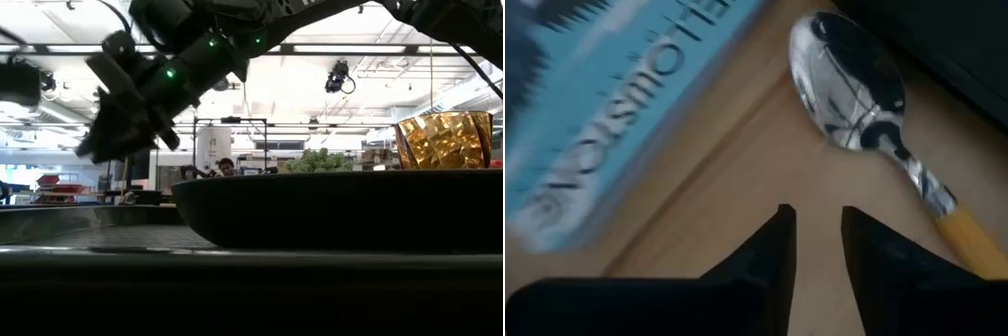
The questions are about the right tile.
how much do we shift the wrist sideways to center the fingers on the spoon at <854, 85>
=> Right 16 millimeters.
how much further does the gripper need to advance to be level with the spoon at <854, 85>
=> About 40 millimeters.
